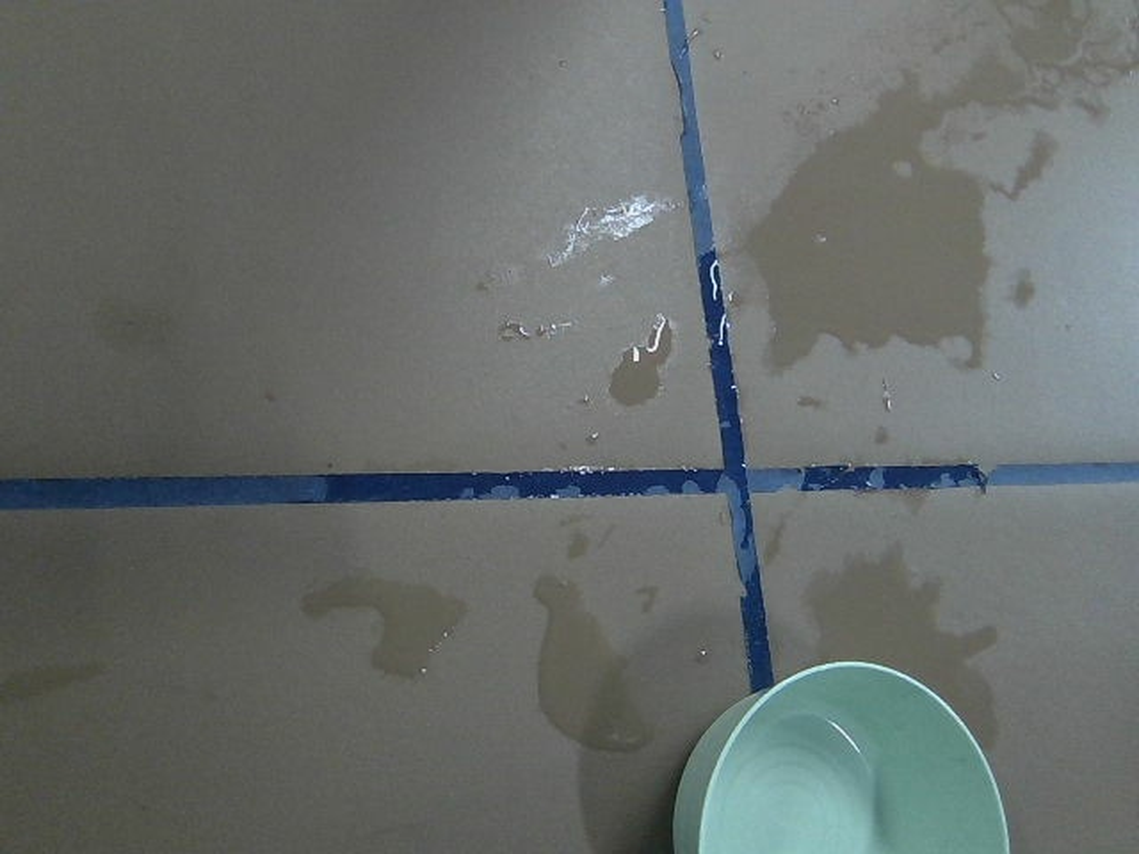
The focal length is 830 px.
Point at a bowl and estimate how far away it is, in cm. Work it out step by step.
Location: (848, 760)
Edge pixels: (689, 757), (985, 757)
Size in pixels = 985 - 689 = 296 px
Physical size ~ 10.5 cm
Depth = focal length * physical size / size in pixels = 830 * 10.5 / 296 = 29.4 cm
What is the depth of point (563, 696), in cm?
29.4
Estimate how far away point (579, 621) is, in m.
0.30
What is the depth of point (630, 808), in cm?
29.2
